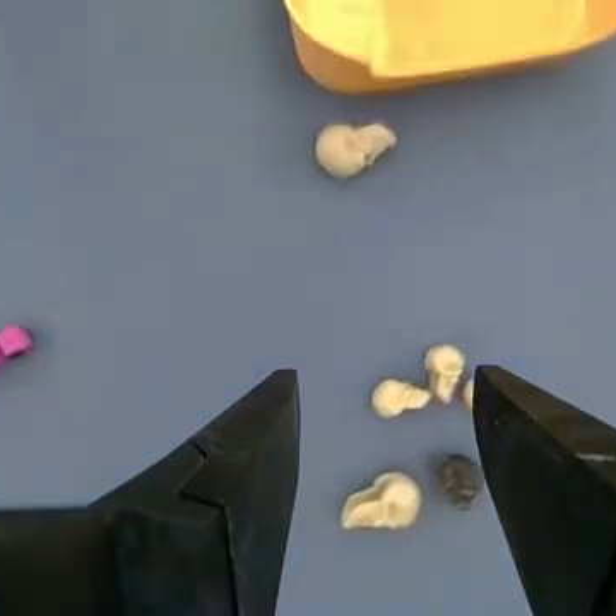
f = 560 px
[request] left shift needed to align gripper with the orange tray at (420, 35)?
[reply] no
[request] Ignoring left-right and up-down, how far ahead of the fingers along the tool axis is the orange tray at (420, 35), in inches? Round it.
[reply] 7
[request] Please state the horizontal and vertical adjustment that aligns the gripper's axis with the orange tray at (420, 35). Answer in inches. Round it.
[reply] 1 right, then 3 up
